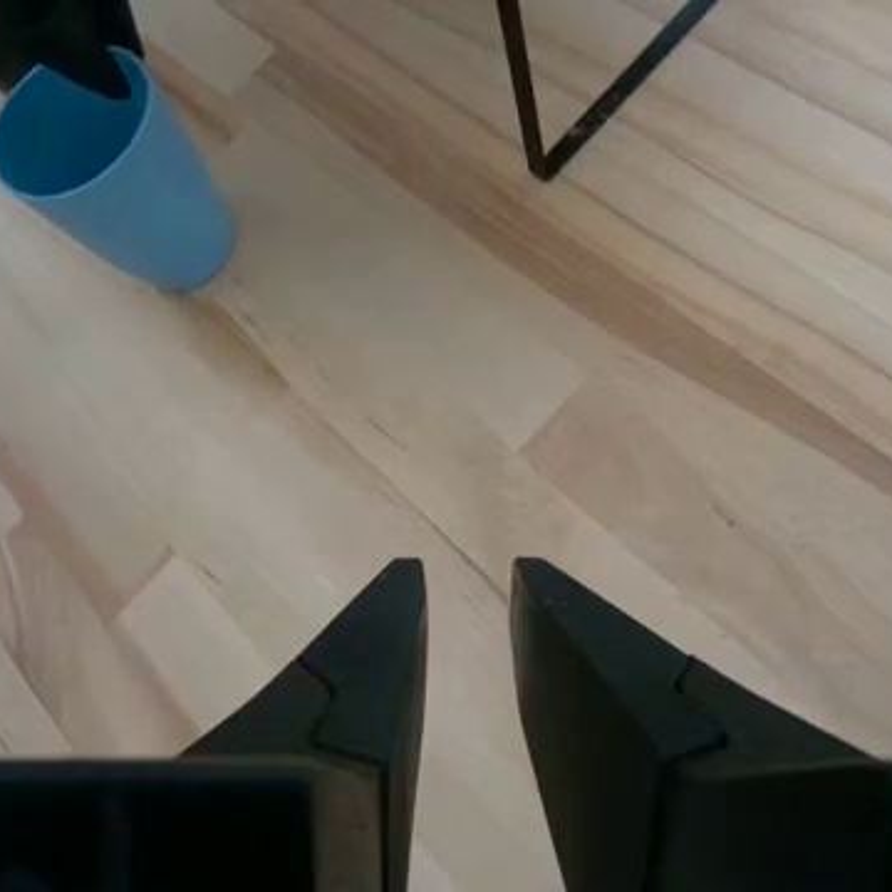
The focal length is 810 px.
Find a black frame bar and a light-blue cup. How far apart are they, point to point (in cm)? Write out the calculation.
Black frame bar: pixel (543, 159), depth ~ 38.4 cm
Light-blue cup: pixel (147, 234), depth ~ 36.4 cm
Difference in the image plane ~ 18.7 cm
Depth difference = 38.4 - 36.4 = 2.0 cm
Total distance = sqrt(difference in the image plane**2 + depth difference**2) = sqrt(18.7**2 + 2.0**2) = 18.8 cm
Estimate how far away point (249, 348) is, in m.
0.403
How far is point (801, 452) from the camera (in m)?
0.321
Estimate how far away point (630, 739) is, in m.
0.063
